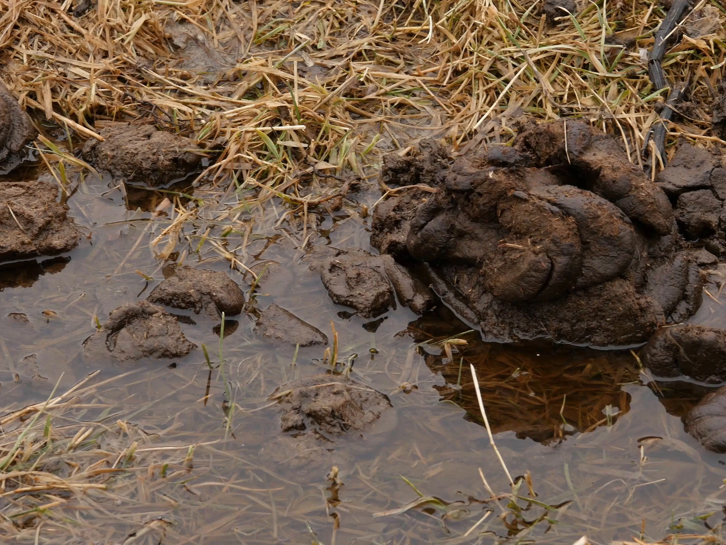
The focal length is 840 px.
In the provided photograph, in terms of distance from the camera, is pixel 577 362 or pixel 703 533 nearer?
pixel 703 533

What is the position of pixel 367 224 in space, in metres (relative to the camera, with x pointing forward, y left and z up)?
(4.28, -0.02, 0.24)

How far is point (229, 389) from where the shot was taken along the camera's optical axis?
3.38 meters

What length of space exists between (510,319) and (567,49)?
1.95 m

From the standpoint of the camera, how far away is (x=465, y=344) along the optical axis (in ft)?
12.0

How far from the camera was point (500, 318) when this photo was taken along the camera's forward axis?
12.1ft

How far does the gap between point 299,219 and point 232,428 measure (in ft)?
4.54

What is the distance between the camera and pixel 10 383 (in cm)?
338

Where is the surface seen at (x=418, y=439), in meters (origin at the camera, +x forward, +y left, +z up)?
(3.23, -0.21, -0.64)

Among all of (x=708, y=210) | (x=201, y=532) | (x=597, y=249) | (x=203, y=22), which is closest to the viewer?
(x=201, y=532)

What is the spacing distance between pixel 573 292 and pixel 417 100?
1782mm

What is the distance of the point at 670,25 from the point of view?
485 centimetres

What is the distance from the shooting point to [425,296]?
381 centimetres

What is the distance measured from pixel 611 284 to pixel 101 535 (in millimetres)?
2219

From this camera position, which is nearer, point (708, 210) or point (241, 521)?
point (241, 521)

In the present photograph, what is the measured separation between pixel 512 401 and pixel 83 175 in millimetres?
2615

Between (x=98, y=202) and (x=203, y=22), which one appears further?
(x=203, y=22)

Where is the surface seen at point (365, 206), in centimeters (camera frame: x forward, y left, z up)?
(434, -1, 34)

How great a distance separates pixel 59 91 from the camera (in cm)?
484

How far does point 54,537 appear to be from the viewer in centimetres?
282

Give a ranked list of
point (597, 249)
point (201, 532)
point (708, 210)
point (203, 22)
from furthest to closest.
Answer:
1. point (203, 22)
2. point (708, 210)
3. point (597, 249)
4. point (201, 532)

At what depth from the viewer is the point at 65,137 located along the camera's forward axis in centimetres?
475

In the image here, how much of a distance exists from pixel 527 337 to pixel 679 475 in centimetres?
86
